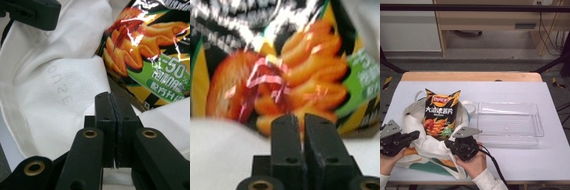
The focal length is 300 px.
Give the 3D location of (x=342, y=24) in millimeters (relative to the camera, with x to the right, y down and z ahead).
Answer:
(36, -44, 195)

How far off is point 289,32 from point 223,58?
1.68 inches

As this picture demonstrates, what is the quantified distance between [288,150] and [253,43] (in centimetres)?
10.4

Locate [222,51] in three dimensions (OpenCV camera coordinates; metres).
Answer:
(-0.036, -0.024, 0.171)

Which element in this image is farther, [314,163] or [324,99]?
[324,99]

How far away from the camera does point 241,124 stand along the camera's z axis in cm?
16.1

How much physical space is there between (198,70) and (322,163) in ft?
0.377

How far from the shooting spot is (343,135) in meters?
0.198

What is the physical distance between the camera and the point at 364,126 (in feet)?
0.662

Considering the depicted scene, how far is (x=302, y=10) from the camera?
7.40 inches

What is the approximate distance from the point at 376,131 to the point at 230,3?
12.7 cm

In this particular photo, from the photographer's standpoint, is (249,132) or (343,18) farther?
(343,18)

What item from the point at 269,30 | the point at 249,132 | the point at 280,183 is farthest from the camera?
the point at 269,30

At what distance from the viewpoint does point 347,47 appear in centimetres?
19.2

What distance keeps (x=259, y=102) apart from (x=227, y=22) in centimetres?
5.1

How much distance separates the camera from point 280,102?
167 millimetres

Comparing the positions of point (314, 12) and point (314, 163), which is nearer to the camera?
point (314, 163)

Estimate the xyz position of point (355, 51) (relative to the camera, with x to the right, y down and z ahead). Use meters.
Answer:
(0.044, -0.027, 0.194)

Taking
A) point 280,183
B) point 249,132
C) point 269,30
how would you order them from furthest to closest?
1. point 269,30
2. point 249,132
3. point 280,183

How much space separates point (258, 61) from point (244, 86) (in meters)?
0.017

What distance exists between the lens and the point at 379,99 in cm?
20.2

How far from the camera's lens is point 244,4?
0.596 ft

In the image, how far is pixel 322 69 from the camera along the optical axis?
0.591 feet
